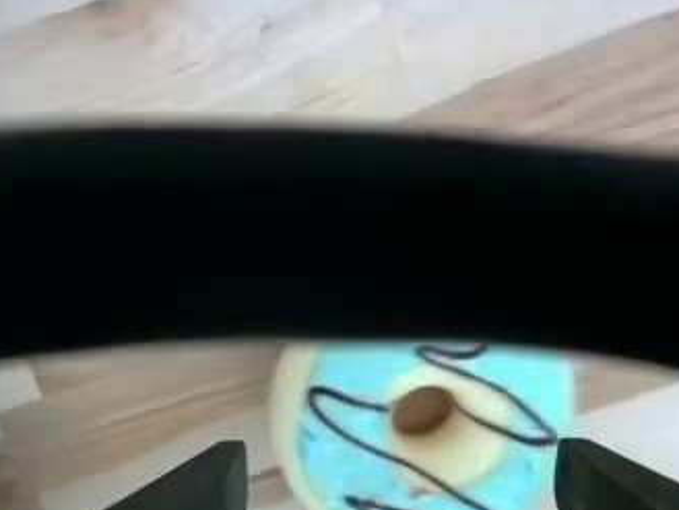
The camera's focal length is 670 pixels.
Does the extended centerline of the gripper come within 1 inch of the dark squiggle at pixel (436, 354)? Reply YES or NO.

YES.

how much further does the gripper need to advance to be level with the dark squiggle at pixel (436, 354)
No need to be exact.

The dark squiggle at pixel (436, 354) is 6 centimeters ahead.

